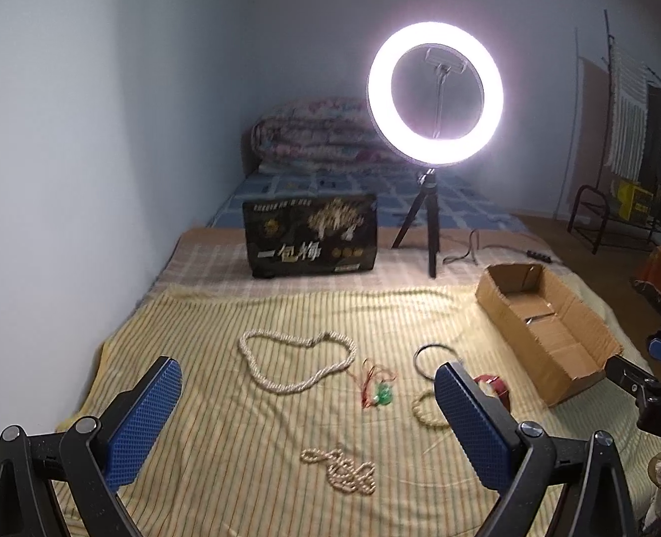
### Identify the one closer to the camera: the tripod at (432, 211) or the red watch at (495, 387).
I'd say the red watch.

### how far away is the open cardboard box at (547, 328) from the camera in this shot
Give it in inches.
The open cardboard box at (547, 328) sits about 17.0 inches away.

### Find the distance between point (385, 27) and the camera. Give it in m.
Close to 1.297 meters.

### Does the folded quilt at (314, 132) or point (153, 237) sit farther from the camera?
The folded quilt at (314, 132) is further away.

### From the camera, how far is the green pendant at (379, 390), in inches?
Depth: 13.9 inches.

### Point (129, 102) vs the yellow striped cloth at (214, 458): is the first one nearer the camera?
No.

